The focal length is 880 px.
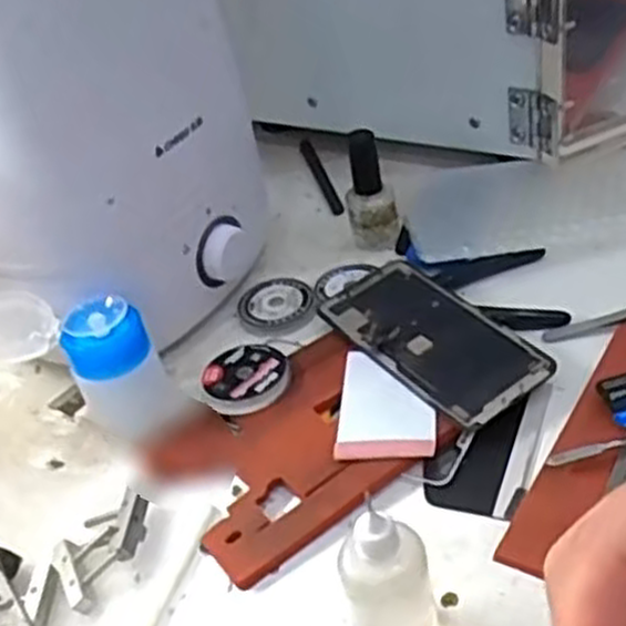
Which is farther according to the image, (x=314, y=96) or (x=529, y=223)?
(x=314, y=96)

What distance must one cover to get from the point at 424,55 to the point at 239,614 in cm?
37.8

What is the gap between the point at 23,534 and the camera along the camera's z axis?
0.441 m

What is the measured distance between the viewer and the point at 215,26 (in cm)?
49.2

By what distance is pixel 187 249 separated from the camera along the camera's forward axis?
50.4cm

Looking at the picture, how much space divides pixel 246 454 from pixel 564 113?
295 mm

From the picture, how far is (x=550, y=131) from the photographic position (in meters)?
0.563

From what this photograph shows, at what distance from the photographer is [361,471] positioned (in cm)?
42.5

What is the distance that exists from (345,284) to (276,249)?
0.256 ft

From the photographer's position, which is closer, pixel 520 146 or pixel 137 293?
pixel 137 293

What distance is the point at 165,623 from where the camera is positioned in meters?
0.399

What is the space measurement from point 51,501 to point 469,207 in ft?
0.946

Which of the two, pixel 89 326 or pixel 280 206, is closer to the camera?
pixel 89 326

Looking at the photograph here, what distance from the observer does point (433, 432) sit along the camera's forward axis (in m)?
0.435

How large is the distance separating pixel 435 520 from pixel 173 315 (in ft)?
0.630

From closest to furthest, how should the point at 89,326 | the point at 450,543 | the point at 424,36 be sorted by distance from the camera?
1. the point at 450,543
2. the point at 89,326
3. the point at 424,36

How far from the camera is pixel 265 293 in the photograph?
21.87 inches

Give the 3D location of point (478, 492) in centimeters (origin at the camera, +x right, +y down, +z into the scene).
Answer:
(8.0, 8.7, 41.5)

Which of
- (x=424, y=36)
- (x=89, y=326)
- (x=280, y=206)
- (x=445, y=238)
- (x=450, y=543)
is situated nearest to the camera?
(x=450, y=543)

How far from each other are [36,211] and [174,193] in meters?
0.072

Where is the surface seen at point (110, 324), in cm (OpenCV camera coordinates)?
(-10.0, 0.6, 46.0)

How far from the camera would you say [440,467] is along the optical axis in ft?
1.408

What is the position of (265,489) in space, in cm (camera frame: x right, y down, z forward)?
(-2.3, 8.7, 43.6)
